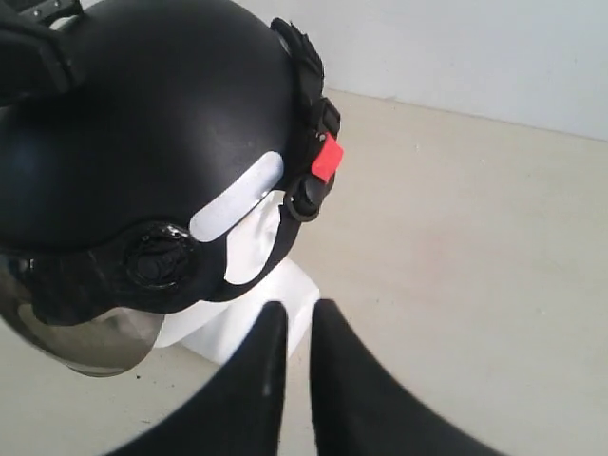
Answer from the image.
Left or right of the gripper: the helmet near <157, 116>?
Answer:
Left.
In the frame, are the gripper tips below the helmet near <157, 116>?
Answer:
Yes.
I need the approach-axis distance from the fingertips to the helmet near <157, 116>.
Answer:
0.148 meters.
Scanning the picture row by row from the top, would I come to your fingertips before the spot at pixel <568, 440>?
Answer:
Yes.
